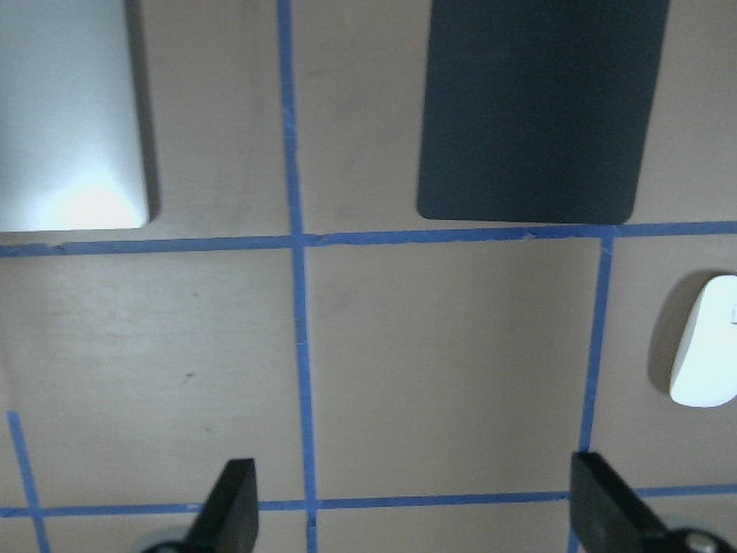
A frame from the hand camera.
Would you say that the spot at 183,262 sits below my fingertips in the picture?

No.

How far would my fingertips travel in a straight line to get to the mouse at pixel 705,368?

37.4 cm.

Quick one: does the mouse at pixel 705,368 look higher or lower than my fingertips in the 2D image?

Higher.

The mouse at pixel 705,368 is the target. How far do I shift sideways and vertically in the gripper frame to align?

25.8 cm to the right; 4.1 cm down.

